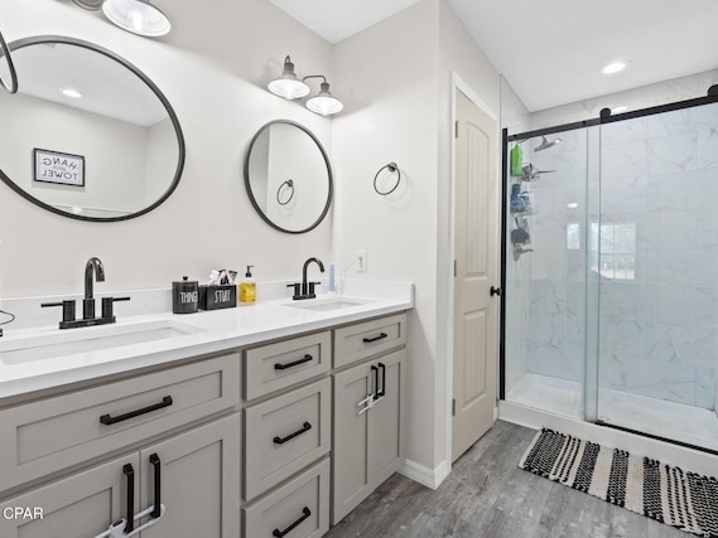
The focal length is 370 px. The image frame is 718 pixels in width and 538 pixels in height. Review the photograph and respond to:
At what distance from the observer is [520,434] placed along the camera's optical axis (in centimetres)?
247

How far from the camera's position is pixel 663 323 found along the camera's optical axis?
2638 mm

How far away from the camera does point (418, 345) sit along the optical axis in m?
1.98

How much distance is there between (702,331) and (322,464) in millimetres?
2627

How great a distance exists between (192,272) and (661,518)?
7.77 ft

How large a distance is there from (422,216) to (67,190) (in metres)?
1.52

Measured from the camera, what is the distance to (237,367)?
3.80ft

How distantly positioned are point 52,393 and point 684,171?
11.1 ft

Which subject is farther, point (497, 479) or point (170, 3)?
point (497, 479)

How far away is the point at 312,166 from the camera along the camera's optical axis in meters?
2.27

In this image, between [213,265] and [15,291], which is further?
[213,265]

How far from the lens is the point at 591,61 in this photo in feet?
8.44

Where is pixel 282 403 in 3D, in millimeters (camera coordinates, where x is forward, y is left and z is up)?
(1284, 267, -469)

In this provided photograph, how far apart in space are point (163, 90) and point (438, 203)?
1367 mm

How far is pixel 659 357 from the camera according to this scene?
2645mm

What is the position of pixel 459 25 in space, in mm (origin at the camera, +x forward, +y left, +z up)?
(2134, -580, 1399)

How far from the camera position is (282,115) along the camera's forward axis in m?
2.10

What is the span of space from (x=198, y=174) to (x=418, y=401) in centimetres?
158

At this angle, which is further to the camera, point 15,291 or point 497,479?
point 497,479

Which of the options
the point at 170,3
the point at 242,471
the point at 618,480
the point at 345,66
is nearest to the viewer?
the point at 242,471

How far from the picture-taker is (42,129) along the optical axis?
4.17 ft

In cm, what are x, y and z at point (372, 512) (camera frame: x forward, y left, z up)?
(168, -6, -110)

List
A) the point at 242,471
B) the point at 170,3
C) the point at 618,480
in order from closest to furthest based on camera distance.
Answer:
the point at 242,471, the point at 170,3, the point at 618,480
